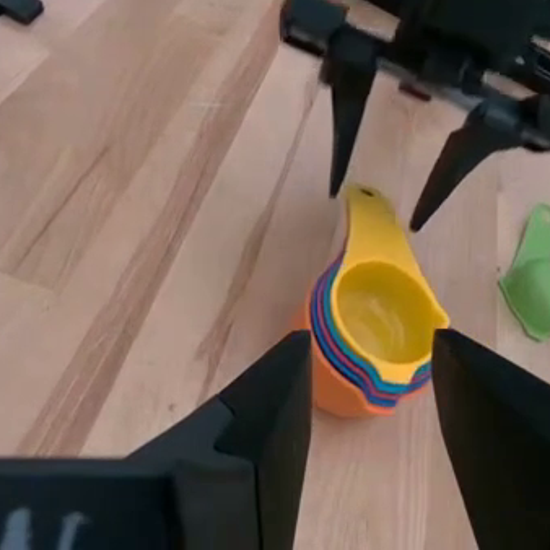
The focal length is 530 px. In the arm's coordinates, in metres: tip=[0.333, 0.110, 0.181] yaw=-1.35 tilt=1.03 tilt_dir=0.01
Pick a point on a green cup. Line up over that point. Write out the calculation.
Green cup: pixel (539, 283)
Going straight down, the gripper lands at: (213, 515)
Error right in the image ≈ 0.220 m
Error up in the image ≈ 0.168 m
Image right, in the arm's axes = (cos(yaw), sin(yaw)) = (cos(-1.35), sin(-1.35)) = (0.219, -0.976)
Image up, in the arm's axes = (-sin(yaw), cos(yaw)) = (0.976, 0.219)
Move = error right × image right + error up × image up = 0.220 × (0.219, -0.976) + 0.168 × (0.976, 0.219) = (0.212, -0.178) m
Goal = tip + move = (0.333, 0.110) + (0.212, -0.178) = (0.545, -0.068) m
Length of the move = √(0.212² + (-0.178)²) = 0.277 m
Lined up before the move (within 0.02 m)? 0.277 ≥ 0.02, so no
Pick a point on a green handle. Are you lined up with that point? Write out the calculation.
Green handle: pixel (542, 222)
Going straight down, the gripper lands at: (213, 515)
Error right in the image ≈ 0.264 m
Error up in the image ≈ 0.255 m
Image right, in the arm's axes = (cos(yaw), sin(yaw)) = (cos(-1.35), sin(-1.35)) = (0.219, -0.976)
Image up, in the arm's axes = (-sin(yaw), cos(yaw)) = (0.976, 0.219)
Move = error right × image right + error up × image up = 0.264 × (0.219, -0.976) + 0.255 × (0.976, 0.219) = (0.307, -0.202) m
Goal = tip + move = (0.333, 0.110) + (0.307, -0.202) = (0.640, -0.092) m
Length of the move = √(0.307² + (-0.202)²) = 0.367 m
Lined up (within 0.02 m)? 0.367 ≥ 0.02, so no
